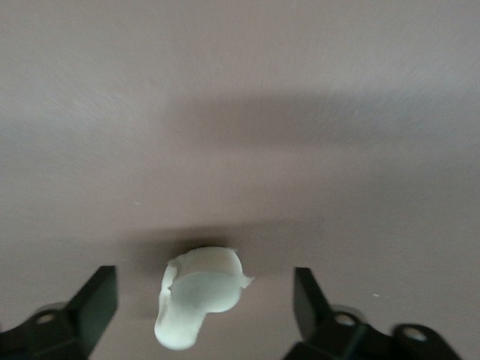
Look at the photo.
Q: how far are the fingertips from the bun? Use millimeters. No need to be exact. 6mm
